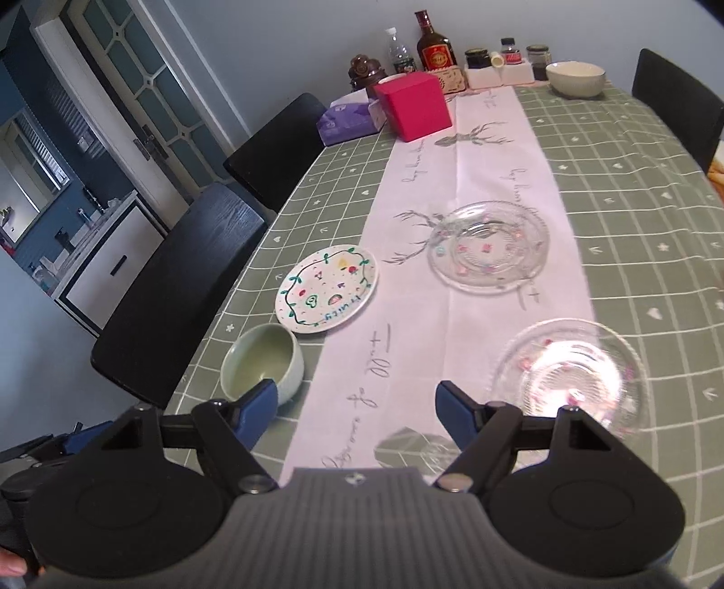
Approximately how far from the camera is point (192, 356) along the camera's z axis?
1.604ft

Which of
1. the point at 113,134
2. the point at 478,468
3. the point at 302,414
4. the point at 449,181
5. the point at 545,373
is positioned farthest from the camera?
the point at 113,134

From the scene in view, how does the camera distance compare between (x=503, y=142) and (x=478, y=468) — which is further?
(x=503, y=142)

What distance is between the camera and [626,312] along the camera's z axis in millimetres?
261

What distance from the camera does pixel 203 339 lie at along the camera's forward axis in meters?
0.490

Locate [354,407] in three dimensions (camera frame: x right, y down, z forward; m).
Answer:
(-0.002, 0.101, 0.326)

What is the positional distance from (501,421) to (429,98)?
26.90 inches

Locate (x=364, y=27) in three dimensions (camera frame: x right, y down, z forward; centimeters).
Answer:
(2.3, -80.4, 73.8)

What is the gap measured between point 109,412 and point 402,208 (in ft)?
5.801

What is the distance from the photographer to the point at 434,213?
46.6 cm

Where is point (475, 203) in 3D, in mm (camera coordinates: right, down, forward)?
(164, -143, 437)

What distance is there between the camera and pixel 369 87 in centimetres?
72.1

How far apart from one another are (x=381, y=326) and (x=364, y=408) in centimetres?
9.7

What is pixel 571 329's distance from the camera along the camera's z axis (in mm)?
280

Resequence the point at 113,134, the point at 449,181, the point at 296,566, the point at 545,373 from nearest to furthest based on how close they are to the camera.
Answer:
1. the point at 296,566
2. the point at 545,373
3. the point at 449,181
4. the point at 113,134

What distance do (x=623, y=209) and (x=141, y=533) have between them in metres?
0.515

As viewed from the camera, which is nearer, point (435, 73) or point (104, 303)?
point (435, 73)

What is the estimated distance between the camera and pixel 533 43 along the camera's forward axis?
2.046 feet

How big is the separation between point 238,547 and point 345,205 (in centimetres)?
57.1

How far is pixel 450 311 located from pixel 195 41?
128.8 centimetres

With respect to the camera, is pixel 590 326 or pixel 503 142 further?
pixel 503 142

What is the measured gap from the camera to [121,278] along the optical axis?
1519 millimetres

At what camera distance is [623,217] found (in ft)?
1.070
